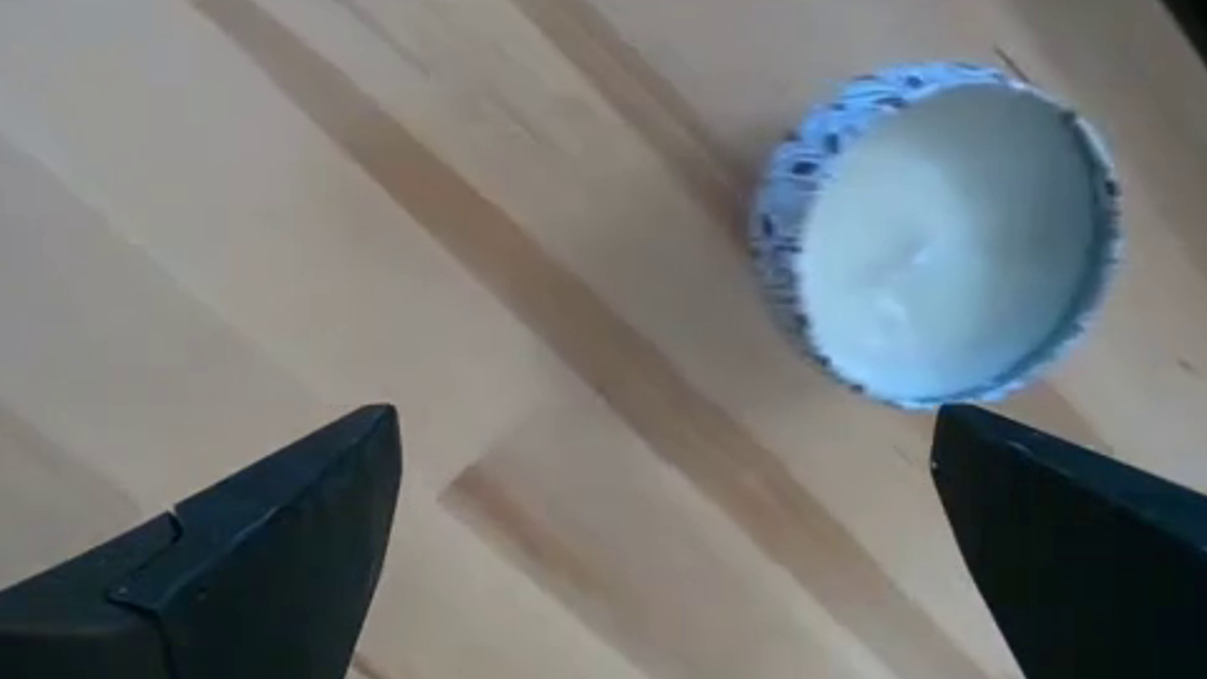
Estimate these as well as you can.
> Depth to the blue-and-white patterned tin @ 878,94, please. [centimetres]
Roughly 13.6 centimetres
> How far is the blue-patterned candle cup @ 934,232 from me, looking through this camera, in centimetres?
Roughly 14.5 centimetres
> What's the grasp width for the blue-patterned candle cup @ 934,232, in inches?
Roughly 2.3 inches
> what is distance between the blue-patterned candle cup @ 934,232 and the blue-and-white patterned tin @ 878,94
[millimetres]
Roughly 28 millimetres
